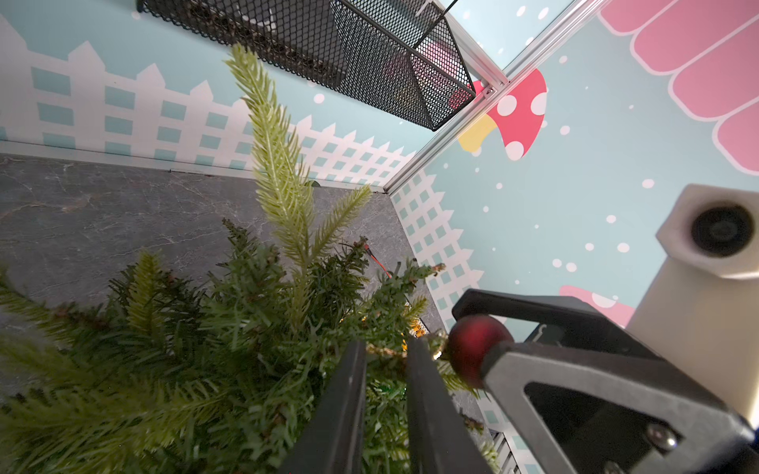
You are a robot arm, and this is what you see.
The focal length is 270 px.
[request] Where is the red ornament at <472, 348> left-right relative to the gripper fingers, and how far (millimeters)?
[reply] 35 mm to the right
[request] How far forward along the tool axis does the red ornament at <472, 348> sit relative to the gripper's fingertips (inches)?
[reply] 0.4 in
